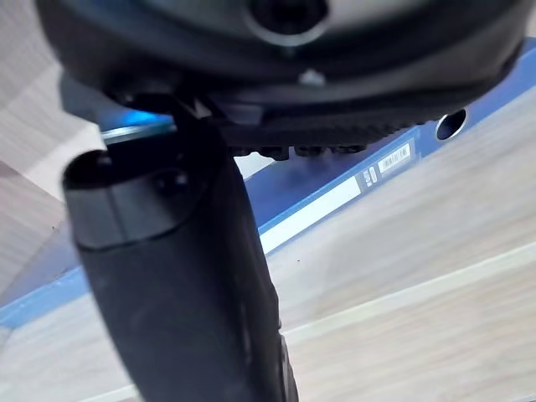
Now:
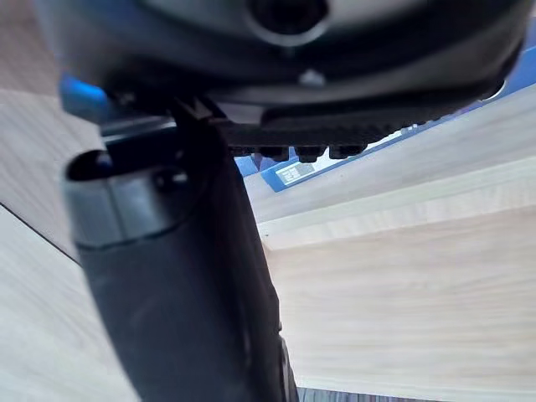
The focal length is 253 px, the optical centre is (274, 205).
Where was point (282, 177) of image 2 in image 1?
hidden
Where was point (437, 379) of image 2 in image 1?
out of view
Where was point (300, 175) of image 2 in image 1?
hidden
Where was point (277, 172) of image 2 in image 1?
hidden
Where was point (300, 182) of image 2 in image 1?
hidden
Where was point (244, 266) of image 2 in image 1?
on the gripper
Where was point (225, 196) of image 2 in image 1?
on the gripper
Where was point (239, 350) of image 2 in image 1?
on the gripper
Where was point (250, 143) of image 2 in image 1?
on the gripper
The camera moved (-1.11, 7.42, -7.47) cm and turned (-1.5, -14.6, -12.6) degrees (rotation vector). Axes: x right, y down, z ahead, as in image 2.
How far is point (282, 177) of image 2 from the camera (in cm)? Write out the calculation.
Match in image 1: hidden, so can't triangulate
Depth ≈ 26.1 cm
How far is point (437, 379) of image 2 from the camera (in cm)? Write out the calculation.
Match in image 1: out of view, so can't triangulate
Depth ≈ 42.6 cm
